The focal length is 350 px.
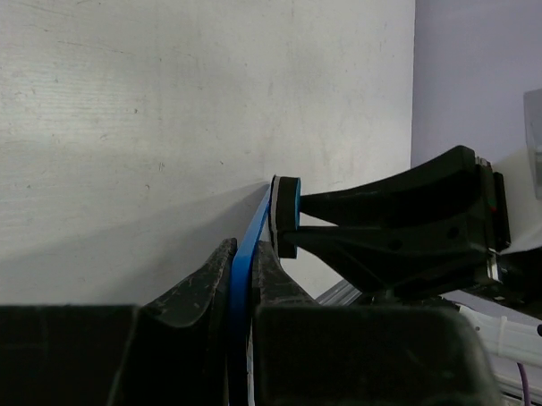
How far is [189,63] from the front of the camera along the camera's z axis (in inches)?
11.28

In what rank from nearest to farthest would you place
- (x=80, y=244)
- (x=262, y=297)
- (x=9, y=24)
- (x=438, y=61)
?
(x=262, y=297) → (x=9, y=24) → (x=80, y=244) → (x=438, y=61)

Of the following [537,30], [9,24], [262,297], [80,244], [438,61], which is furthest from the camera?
[438,61]

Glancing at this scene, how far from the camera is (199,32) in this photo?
0.293m

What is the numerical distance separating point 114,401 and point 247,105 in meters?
0.334

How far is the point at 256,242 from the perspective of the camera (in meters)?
0.138

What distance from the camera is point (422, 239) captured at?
7.95 inches

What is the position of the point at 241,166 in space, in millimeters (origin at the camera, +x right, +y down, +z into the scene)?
(-29, -36, 348)

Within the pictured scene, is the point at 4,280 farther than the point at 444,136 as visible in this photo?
No

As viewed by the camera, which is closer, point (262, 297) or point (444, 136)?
point (262, 297)

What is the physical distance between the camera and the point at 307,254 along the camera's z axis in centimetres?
46.4

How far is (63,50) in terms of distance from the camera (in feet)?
0.688

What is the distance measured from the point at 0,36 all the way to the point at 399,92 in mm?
657

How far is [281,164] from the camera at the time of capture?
40.1 centimetres

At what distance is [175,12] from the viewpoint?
0.272 m

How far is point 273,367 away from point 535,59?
2.807ft

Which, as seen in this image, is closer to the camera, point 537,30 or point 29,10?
point 29,10

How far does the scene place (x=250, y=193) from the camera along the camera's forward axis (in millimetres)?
362

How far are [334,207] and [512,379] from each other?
74.4 cm

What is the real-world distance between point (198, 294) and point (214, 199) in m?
0.238

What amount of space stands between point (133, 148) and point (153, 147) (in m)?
0.017

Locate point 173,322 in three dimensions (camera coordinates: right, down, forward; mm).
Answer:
(-19, 23, 65)

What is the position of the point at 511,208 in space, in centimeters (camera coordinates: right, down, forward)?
(13.1, 0.3, 19.5)
